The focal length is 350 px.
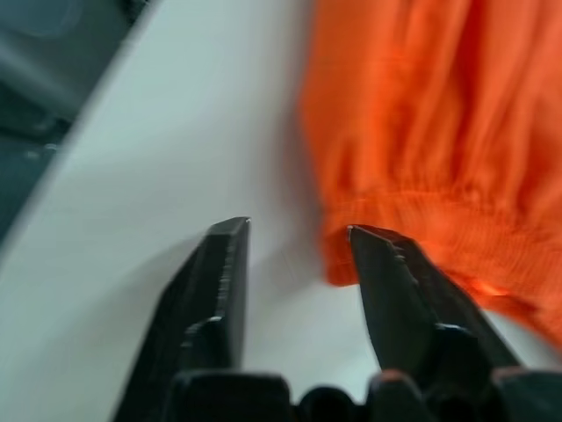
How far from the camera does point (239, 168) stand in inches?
4.60

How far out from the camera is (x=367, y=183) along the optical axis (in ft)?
0.354

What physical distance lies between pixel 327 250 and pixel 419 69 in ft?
0.225

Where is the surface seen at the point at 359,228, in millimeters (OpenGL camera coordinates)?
(22, -5, -93)

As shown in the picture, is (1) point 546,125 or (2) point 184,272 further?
(1) point 546,125

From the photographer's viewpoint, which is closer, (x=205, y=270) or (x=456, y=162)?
(x=205, y=270)

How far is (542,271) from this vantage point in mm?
113

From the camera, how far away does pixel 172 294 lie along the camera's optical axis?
66 millimetres

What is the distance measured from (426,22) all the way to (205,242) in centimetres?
10.5

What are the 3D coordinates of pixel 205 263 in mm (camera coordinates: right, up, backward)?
(-14, -11, -71)

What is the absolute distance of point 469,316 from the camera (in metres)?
0.065

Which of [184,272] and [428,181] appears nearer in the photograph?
[184,272]

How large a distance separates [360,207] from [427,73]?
0.052m

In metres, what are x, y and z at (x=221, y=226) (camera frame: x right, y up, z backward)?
(-0.014, -0.004, -0.088)

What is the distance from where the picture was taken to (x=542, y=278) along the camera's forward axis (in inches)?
4.46

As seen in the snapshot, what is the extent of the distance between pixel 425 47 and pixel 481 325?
94mm

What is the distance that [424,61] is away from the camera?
11.7 cm

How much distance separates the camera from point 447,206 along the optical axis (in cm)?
11.3

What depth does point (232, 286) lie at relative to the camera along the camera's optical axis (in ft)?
0.224

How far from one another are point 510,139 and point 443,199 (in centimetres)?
3.0
